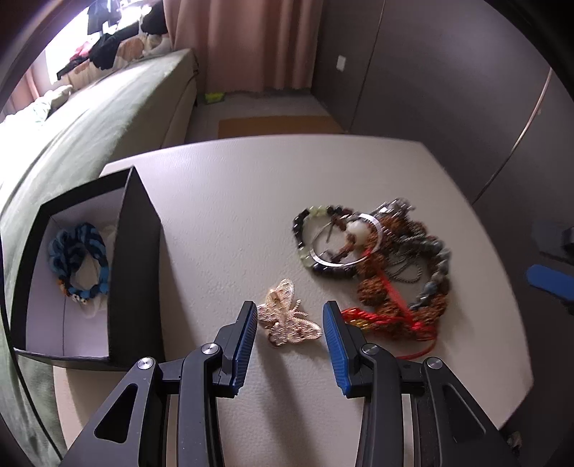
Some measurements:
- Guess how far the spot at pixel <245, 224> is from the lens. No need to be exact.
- about 16 cm
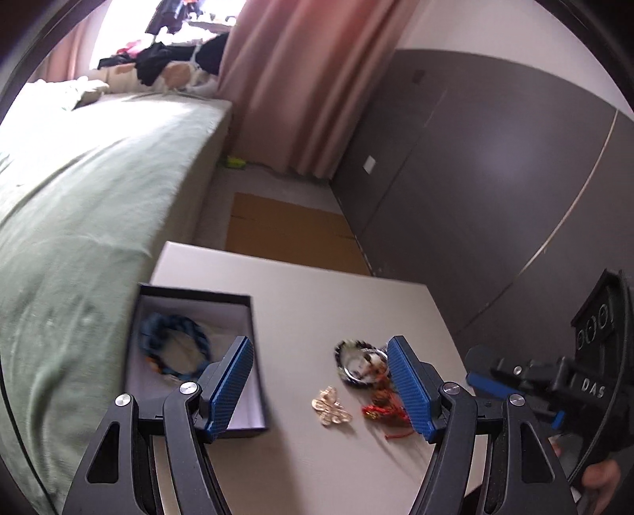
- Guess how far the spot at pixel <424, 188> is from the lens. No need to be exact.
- about 86 cm
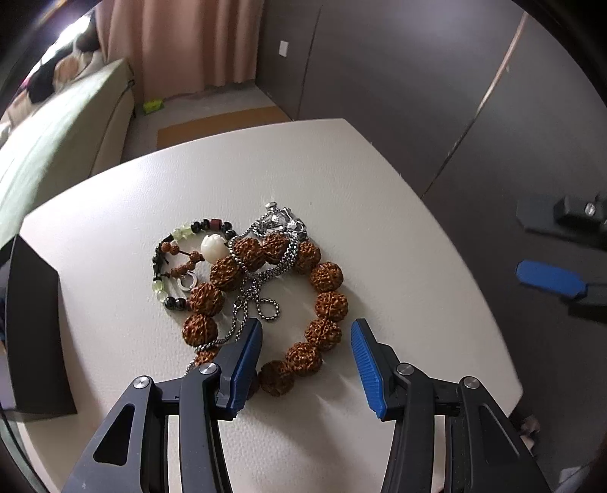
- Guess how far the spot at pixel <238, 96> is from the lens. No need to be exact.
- about 108 cm
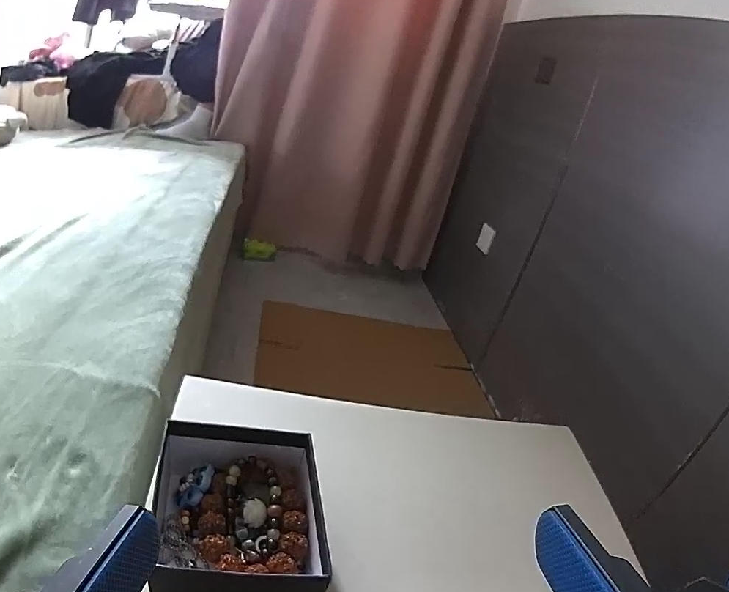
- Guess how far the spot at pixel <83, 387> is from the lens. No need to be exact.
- about 34 cm
